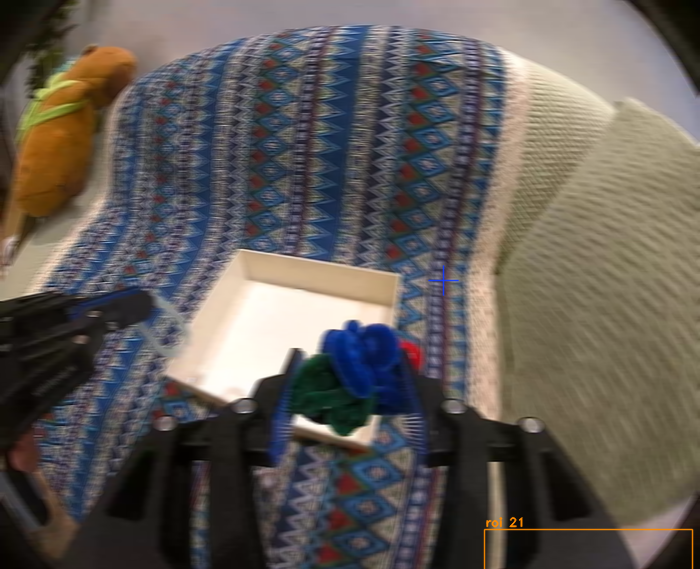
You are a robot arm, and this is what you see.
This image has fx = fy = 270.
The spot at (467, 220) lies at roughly 12.6 inches from the camera.
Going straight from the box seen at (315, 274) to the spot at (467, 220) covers 8.2 inches.
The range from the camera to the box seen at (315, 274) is 12.1 inches.
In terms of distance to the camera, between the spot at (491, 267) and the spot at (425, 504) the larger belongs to the spot at (491, 267).
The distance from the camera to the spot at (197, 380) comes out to 9.9 inches.
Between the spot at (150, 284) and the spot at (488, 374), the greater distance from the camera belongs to the spot at (150, 284).
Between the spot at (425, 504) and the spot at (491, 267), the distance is 11.8 inches.
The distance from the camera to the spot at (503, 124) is 9.6 inches.
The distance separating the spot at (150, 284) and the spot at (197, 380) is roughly 7.9 inches.
